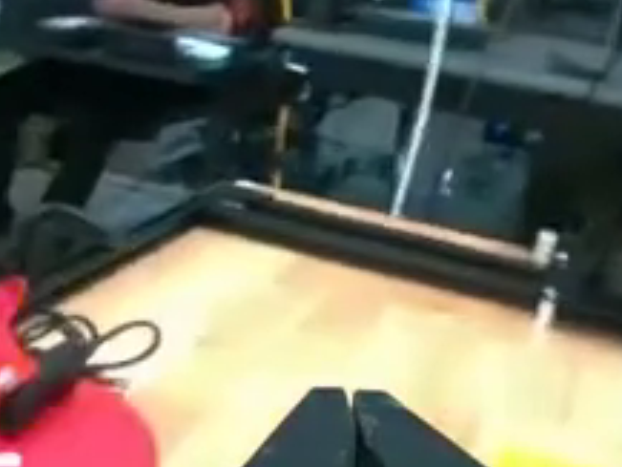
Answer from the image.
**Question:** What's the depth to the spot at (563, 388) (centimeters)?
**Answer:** 63.3 centimeters

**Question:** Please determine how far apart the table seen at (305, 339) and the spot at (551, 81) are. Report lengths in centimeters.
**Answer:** 59.3 centimeters

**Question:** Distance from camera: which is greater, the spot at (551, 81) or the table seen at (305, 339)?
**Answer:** the spot at (551, 81)

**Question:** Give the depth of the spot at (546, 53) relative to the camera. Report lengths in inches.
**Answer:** 47.7 inches

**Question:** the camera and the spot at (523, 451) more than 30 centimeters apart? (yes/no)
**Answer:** yes

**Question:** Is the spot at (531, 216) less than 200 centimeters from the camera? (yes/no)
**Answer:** yes

